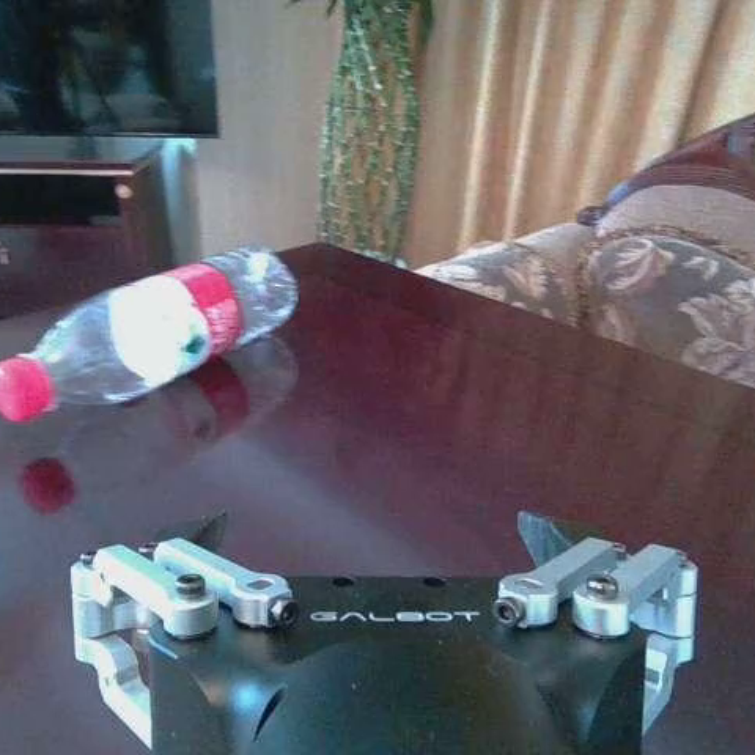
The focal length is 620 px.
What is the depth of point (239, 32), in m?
2.316
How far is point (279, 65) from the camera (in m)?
2.482
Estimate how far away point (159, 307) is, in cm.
36.2
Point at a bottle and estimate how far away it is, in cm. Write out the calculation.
Location: (153, 329)
Endpoints: (117, 289), (163, 383)
Size in pixels = sqrt((163 - 117)^2 + (383 - 289)^2) = 105 px
Actual size ≈ 6.1 cm
Depth = focal length * actual size / size in pixels = 620 * 6.1 / 105 = 36.0 cm
